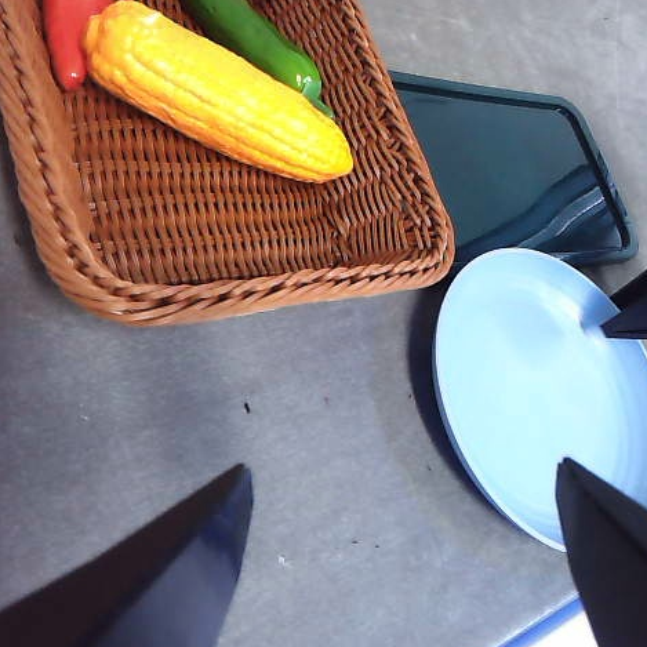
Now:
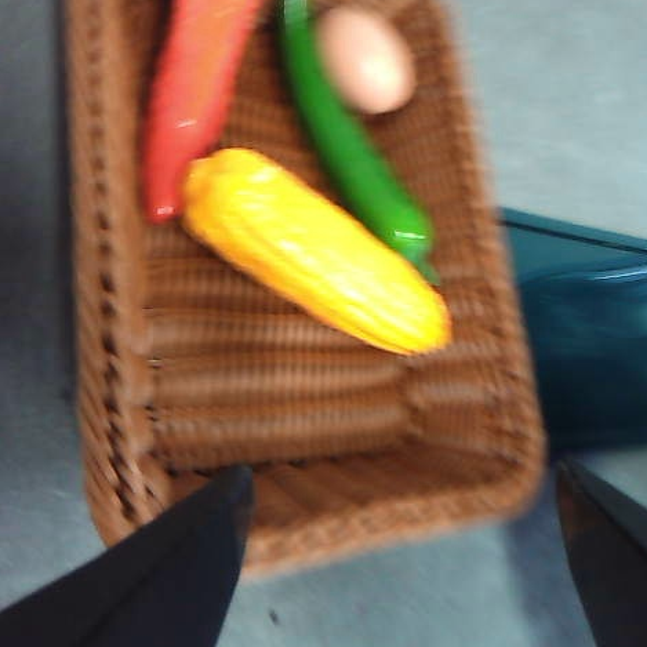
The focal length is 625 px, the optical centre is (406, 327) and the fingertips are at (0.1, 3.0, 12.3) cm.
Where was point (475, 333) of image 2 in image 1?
[380, 154]
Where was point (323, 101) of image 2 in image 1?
out of view
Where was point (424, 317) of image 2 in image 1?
[328, 141]
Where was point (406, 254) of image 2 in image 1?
[300, 90]
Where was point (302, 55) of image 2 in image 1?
out of view
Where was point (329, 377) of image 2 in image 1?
[259, 214]
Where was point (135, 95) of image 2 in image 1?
out of view
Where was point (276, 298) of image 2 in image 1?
[195, 146]
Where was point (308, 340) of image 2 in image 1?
[232, 183]
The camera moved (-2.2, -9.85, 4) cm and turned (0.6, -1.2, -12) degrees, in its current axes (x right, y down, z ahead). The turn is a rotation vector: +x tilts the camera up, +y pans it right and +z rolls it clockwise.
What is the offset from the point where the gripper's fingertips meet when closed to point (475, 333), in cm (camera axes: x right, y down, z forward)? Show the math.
Same point in image 1: (380, 154)
Lens distortion: small
Without the rotation = (380, 154) rotated by (-0.6, 1.2, 12) degrees = (429, 161)
Parallax in y = 161 − 333 = -172 px
Pixels from centre = 161 − 327 = -166 px
Depth = (focal length × move down − pixels from centre × move ahead) / parallax = (625 × (-9.85) − (-166) × 4) / (-172) = (-6156.25 − (-664)) / (-172) = -5492.25 / (-172) = 31.9 cm
Right of the camera = (x − centre x) × depth / focal length = (475 − 406) × 31.9 / 625 = 3.5 cm
Down from the camera = (y − centre y) × depth / focal length = (333 − 327) × 31.9 / 625 = 0.3 cm
From the fingertips = (right, down, depth) − fingertips = (3.5, 0.3, 31.9) − (0.1, 3.0, 12.3) = (3.4, -2.7, 19.6) cm
Is that point where the fingertips would close? no
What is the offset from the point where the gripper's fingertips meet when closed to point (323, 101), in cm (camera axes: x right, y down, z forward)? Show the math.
Same point in image 1: out of view, so can't triangulate
Depth by eye ≈ 32.1 cm
Right of the camera = (x − centre x) × depth / focal length = (323 − 406) × 32.1 / 625 = -4.3 cm
Down from the camera = (y − centre y) × depth / focal length = (101 − 327) × 32.1 / 625 = -11.6 cm
From the fingertips = (right, down, depth) − fingertips = (-4.3, -11.6, 32.1) − (0.1, 3.0, 12.3) = (-4.4, -14.6, 19.8) cm
Is that point where the fingertips would close? no
